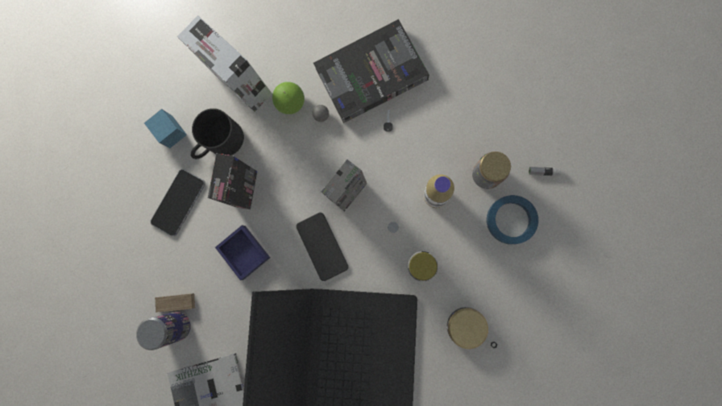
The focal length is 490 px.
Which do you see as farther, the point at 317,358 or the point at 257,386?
the point at 317,358

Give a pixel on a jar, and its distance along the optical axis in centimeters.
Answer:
(491, 170), 99.7 centimeters

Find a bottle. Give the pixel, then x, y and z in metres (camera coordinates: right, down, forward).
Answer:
[438, 191], at (0.151, -0.023, 0.942)

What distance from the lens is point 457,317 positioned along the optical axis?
1.031 metres

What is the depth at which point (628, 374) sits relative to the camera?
102.4 centimetres

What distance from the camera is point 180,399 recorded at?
1.077 meters

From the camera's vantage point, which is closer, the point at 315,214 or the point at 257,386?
the point at 257,386

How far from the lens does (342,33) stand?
1166 millimetres

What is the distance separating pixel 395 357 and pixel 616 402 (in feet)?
1.543

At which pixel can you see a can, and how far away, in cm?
[467, 328], 102.7 cm

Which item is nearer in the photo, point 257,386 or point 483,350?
point 257,386

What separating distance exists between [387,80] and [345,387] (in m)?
0.689

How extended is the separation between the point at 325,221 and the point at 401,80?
367 mm

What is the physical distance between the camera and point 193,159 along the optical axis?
3.795 feet

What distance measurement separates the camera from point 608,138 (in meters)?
1.086

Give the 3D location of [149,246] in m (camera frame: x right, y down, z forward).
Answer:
(-0.497, 0.101, 1.139)

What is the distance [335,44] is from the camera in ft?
3.818

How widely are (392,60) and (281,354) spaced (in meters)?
0.687

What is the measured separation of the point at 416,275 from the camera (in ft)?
3.221

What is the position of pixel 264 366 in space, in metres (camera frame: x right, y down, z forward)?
(-0.183, 0.310, 0.922)
